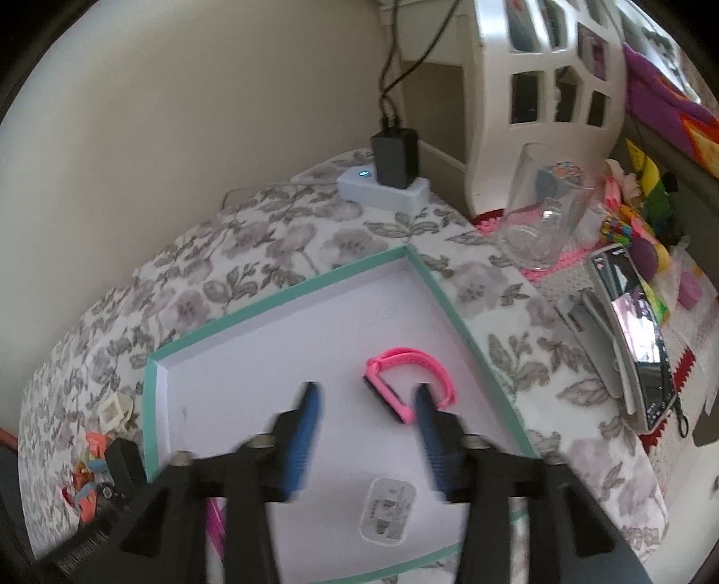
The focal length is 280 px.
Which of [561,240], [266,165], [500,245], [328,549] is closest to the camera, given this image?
[328,549]

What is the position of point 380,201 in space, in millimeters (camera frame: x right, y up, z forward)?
(20, 142, 319)

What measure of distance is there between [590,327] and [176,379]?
0.42 metres

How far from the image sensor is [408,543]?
13.8cm

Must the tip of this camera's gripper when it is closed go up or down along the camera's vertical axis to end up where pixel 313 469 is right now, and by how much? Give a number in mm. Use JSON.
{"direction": "down", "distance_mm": 75}

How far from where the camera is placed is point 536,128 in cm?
24.0

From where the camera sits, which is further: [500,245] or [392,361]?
[500,245]

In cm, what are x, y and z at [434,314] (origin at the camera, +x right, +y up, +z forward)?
(6.0, 0.2, 23.1)

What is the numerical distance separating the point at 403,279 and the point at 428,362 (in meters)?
0.09

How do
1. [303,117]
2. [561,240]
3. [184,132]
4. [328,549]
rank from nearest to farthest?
1. [328,549]
2. [561,240]
3. [184,132]
4. [303,117]

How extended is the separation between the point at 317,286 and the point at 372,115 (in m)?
0.40

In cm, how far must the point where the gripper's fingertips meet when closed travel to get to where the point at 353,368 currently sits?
8.9

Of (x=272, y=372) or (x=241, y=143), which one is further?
(x=241, y=143)

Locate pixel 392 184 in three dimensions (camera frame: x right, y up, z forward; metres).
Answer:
(0.032, 0.154, 0.296)

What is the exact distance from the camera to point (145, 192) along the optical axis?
335 millimetres

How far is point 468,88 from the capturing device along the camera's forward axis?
239 millimetres

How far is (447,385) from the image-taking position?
0.594 feet

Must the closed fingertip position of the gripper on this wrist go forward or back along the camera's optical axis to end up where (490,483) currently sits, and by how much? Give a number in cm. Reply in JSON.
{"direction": "back", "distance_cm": 7.5}

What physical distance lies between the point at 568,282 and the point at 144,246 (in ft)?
2.20

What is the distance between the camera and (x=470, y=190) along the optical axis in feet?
0.95

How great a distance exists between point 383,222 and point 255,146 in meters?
0.29

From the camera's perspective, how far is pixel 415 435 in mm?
180

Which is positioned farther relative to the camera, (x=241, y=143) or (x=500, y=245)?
(x=241, y=143)

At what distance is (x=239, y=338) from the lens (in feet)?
0.82

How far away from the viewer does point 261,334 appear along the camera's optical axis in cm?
25.0

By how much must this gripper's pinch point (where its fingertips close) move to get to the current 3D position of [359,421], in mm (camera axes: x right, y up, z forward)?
(-5, -40, 64)

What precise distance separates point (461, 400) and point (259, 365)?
6.76 inches
